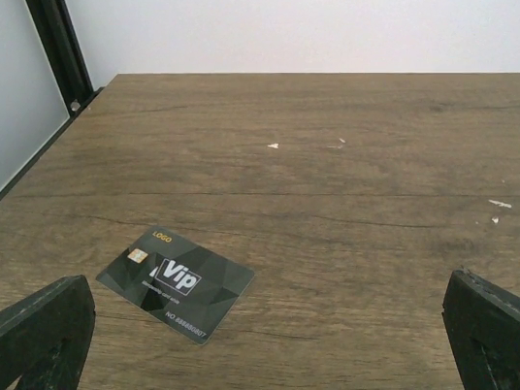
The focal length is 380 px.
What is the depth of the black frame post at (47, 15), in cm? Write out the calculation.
Physical size ≈ 4.0 cm
Opposite edges: (34, 21), (66, 9)
Size in the image = √((66 - 34)² + (21 - 9)²) = 34 px
Distance from the camera = focal length · physical size / size in the image = 380 · 4.0 / 34 = 44.7 cm
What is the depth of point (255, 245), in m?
0.254
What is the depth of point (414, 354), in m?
0.191
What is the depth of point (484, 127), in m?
0.364
